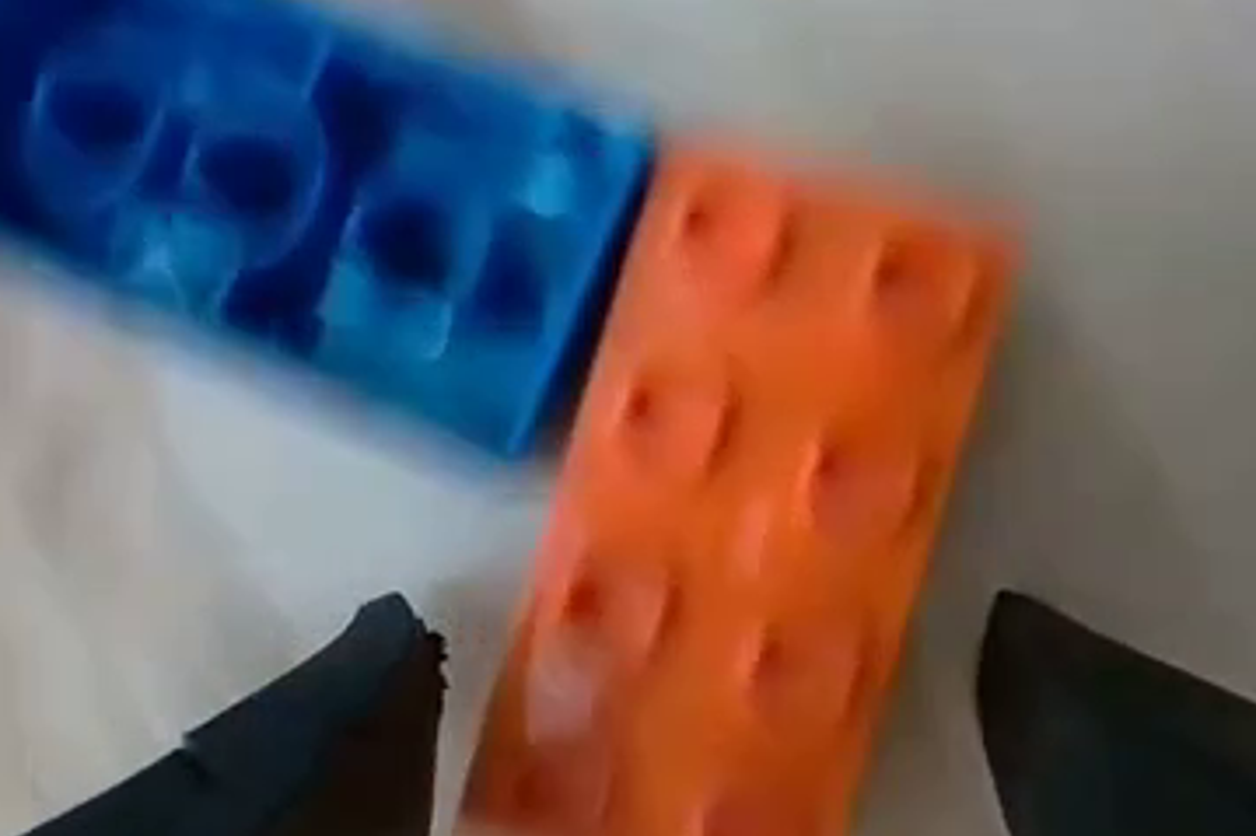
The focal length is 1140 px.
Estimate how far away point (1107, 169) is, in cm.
11.1
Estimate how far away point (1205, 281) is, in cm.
11.0
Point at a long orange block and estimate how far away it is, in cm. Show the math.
Location: (781, 397)
Edge pixels: (560, 484), (915, 590)
Span in the image = √((915 - 560)² + (590 - 484)²) = 370 px
Actual span ≈ 3.0 cm
Distance from the camera = focal length × actual span / span in the image = 1140 × 3.0 / 370 = 9.2 cm
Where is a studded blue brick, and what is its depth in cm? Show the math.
Location: (348, 201)
Edge pixels: (206, 330), (337, 17)
Span in the image = √((337 - 206)² + (330 - 17)²) = 339 px
Actual span ≈ 2.9 cm
Distance from the camera = focal length × actual span / span in the image = 1140 × 2.9 / 339 = 9.8 cm
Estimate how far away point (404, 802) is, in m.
0.091
